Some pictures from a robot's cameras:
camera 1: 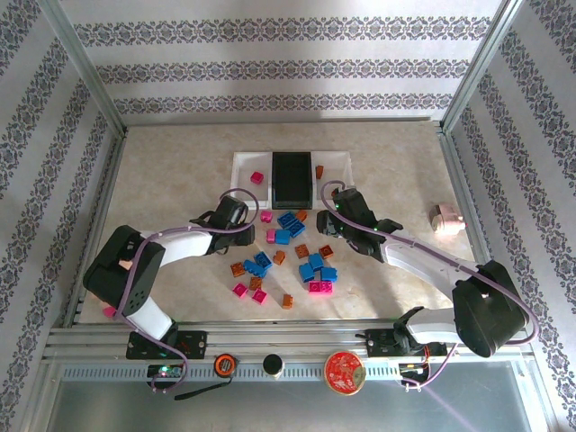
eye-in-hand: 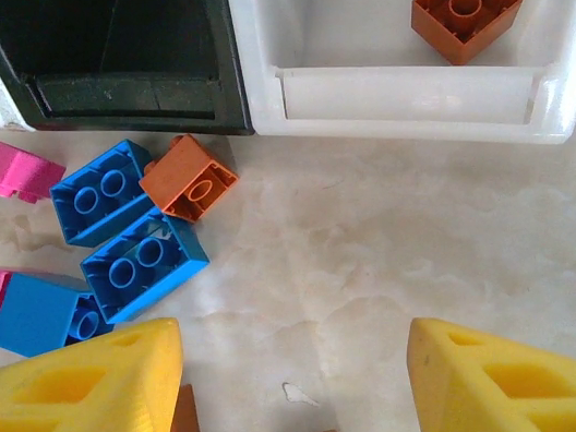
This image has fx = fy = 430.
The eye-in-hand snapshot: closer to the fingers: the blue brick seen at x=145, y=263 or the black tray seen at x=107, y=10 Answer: The blue brick — that one's closer.
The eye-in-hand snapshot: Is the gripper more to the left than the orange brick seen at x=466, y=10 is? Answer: Yes
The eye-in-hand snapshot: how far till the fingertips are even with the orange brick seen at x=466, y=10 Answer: Something like 0.129 m.
